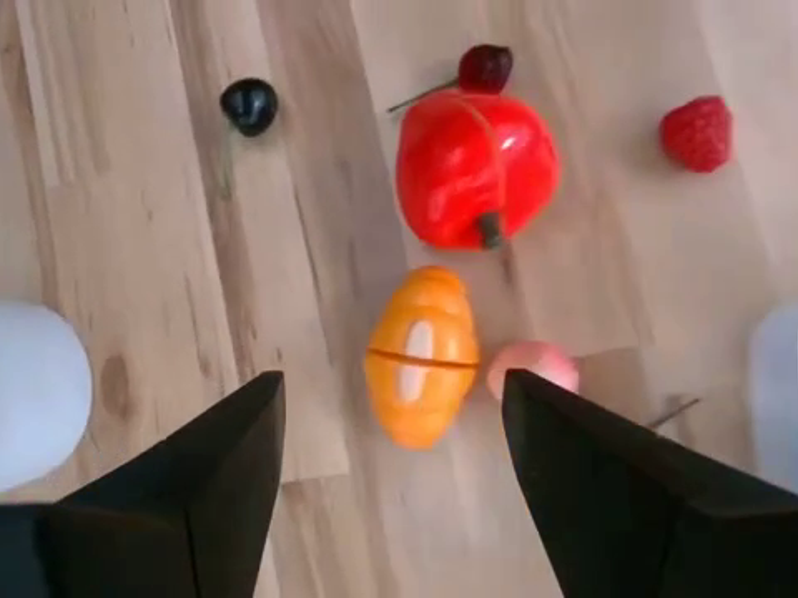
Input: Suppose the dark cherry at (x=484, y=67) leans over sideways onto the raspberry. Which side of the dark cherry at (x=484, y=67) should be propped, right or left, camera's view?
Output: Right.
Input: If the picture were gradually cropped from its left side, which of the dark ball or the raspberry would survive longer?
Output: The raspberry.
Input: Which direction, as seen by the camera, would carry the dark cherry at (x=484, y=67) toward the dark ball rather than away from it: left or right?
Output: Left.
